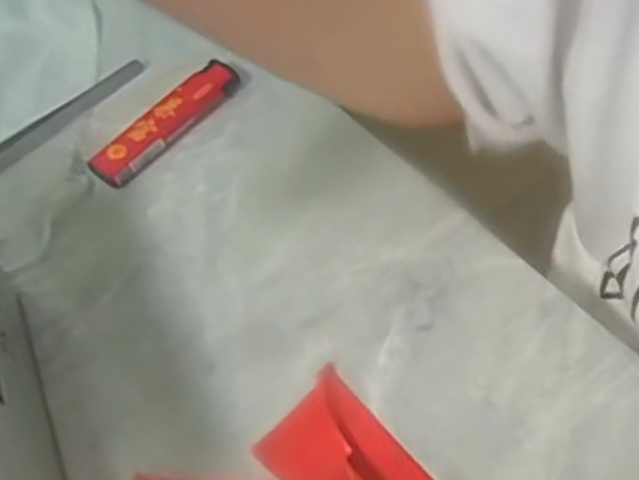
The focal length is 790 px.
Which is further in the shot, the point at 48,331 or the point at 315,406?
the point at 48,331

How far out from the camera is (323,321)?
12.48 inches

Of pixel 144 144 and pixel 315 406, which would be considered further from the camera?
pixel 144 144

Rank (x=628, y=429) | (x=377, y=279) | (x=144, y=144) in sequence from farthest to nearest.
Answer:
(x=144, y=144) > (x=377, y=279) > (x=628, y=429)

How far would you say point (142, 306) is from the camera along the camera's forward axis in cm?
32.9

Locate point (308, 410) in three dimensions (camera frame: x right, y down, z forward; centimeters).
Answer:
(-0.3, 6.4, 29.5)

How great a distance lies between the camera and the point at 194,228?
0.347 meters

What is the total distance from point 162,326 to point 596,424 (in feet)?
0.567

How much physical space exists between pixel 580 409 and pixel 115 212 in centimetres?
21.3

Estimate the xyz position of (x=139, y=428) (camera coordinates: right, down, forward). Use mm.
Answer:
(-65, 69, 299)

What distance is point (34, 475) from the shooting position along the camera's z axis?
0.954 ft

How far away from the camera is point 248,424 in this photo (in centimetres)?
29.7

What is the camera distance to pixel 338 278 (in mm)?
327

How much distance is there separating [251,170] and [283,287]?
0.064 m

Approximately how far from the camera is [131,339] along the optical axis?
32.2cm

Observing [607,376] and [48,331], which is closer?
[607,376]

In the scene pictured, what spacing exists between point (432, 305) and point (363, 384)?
0.142 ft

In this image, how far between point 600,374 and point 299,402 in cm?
11.5

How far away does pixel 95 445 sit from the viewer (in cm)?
29.6

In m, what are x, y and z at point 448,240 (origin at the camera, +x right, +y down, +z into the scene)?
(0.055, 0.000, 0.331)

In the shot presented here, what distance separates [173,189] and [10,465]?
0.428 feet

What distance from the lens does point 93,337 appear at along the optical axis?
325mm

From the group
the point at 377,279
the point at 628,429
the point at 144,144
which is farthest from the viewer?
the point at 144,144
